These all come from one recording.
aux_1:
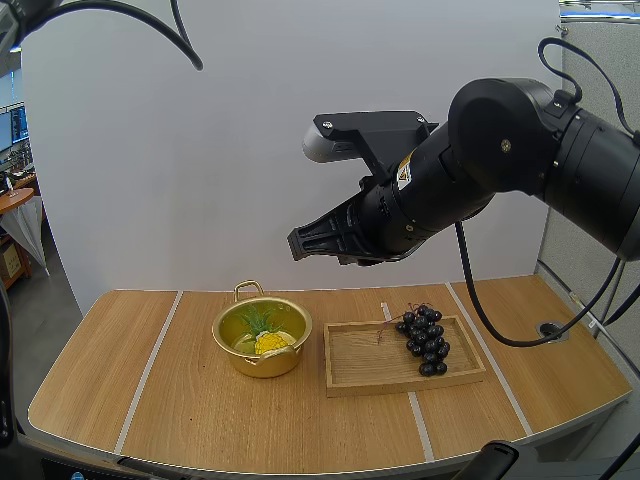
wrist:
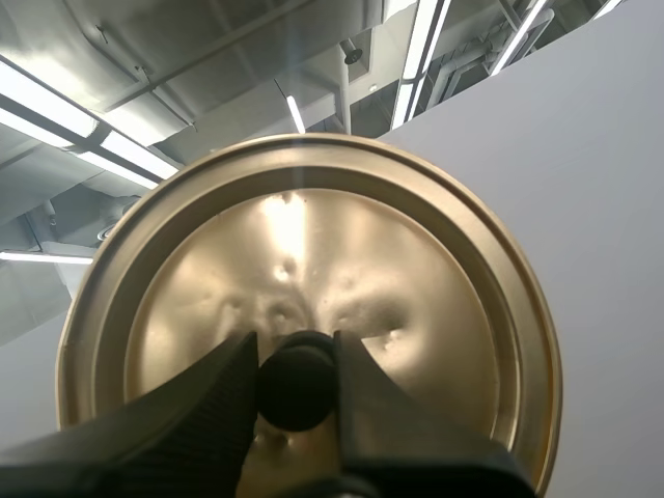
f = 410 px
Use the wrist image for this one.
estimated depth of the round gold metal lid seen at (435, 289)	0.144 metres
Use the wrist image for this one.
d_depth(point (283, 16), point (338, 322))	1.745 metres
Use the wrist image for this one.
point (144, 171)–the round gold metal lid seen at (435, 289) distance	2.327 metres
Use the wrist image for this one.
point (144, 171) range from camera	2.170 metres
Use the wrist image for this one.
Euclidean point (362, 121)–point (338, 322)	3.695 metres
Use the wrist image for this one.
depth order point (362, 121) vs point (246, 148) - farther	point (362, 121)
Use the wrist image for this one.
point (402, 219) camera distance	0.148 metres
